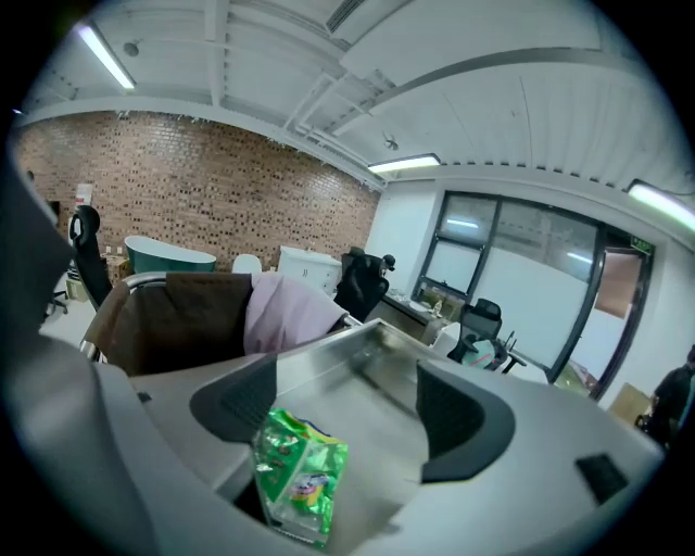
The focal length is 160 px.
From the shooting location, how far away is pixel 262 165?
7.155 feet

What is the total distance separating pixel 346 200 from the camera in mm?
3140

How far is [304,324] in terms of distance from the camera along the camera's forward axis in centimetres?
38.3

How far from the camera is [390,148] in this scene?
68.40 inches

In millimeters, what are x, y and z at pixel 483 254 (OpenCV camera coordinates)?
(2070, -357, 2035)

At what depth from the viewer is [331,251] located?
3.429 m

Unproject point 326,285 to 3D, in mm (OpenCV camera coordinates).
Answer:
(-376, 129, 3157)

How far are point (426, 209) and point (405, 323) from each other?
206.5 centimetres

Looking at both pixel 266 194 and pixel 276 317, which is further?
pixel 266 194

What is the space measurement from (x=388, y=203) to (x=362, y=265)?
237.4 centimetres

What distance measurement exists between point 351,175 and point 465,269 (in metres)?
2.726

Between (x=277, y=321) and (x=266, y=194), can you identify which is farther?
(x=266, y=194)

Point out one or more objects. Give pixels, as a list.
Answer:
- packet (299, 471)

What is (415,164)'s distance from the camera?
1836mm

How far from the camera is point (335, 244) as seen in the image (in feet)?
11.181

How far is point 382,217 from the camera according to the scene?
3342mm

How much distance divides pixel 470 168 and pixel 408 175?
115.4 cm

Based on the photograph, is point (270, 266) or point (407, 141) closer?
point (407, 141)
